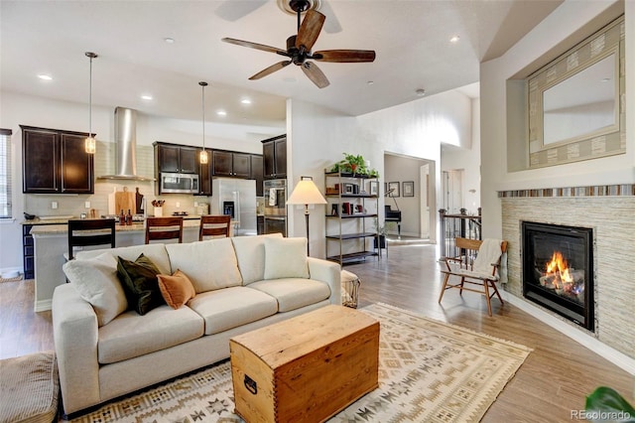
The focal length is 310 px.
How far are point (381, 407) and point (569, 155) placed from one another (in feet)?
9.79

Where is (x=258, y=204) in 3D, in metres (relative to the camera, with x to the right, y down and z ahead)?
(-1.58, -0.20, 8.26)

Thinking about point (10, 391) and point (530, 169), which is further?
point (530, 169)

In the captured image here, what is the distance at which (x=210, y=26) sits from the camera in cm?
323

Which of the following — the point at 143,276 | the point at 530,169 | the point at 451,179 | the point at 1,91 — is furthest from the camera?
the point at 451,179

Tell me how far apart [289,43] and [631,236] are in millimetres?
3206

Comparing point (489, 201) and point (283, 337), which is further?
point (489, 201)

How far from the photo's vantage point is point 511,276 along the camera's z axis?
12.5 ft

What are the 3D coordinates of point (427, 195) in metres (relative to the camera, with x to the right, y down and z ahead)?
(3.59, -0.54, 10.08)

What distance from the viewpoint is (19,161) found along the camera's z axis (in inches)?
204

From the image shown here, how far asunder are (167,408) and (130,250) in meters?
1.37

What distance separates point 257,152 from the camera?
830cm

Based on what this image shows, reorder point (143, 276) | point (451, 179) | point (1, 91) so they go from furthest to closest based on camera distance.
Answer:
point (451, 179), point (1, 91), point (143, 276)

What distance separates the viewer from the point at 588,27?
8.71 feet

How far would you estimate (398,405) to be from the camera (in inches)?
74.1

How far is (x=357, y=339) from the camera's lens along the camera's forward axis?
190 cm

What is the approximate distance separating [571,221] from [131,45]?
5032 mm

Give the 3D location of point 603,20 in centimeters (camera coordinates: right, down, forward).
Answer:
(237, -158, 254)

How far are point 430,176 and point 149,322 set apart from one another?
8.91 metres

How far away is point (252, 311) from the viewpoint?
8.20ft

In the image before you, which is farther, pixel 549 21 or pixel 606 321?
pixel 549 21

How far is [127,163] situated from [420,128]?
738 cm

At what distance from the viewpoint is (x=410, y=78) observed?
15.6ft
